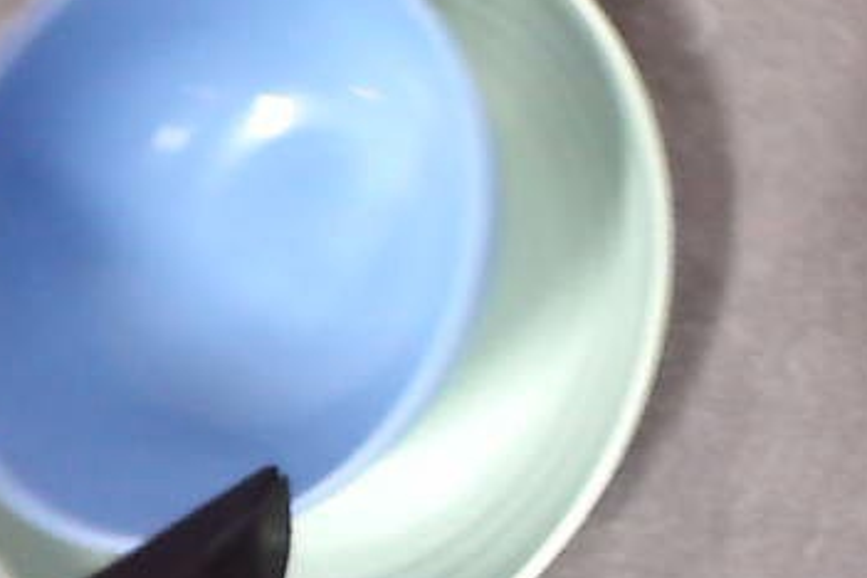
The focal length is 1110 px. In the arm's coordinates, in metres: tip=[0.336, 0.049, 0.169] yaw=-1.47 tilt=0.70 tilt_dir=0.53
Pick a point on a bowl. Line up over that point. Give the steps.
Bowl: at (201, 248)
Going straight down, the gripper lands at: (787, 517)
Error right in the picture ≈ -0.152 m
Error up in the picture ≈ 0.070 m
Picture right, in the arm's axes = (cos(yaw), sin(yaw)) = (cos(-1.47), sin(-1.47)) = (0.101, -0.995)
Picture up, in the arm's axes = (-sin(yaw), cos(yaw)) = (0.995, 0.101)
Move = error right * picture right + error up * picture up = -0.152 * (0.101, -0.995) + 0.070 * (0.995, 0.101) = (0.054, 0.158) m
Target = tip + move = (0.336, 0.049) + (0.054, 0.158) = (0.390, 0.207) m
Distance to move = sqrt(0.054^2 + 0.158^2) = 0.167 m
Already lined up (within 0.02 m)? 0.167 >= 0.02, so no
